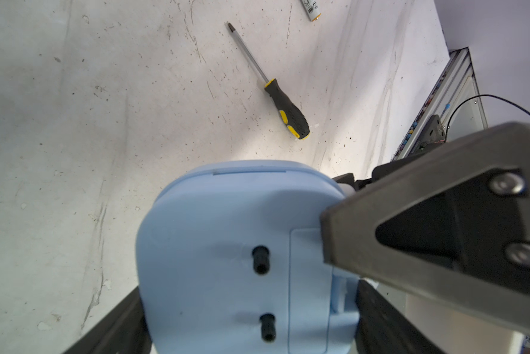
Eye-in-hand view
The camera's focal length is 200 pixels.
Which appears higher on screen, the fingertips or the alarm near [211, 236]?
The alarm near [211, 236].
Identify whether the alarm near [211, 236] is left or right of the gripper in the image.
Left.
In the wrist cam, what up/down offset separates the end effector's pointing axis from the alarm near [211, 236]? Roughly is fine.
Up: 0.04 metres.
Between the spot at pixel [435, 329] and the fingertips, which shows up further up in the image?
The fingertips.
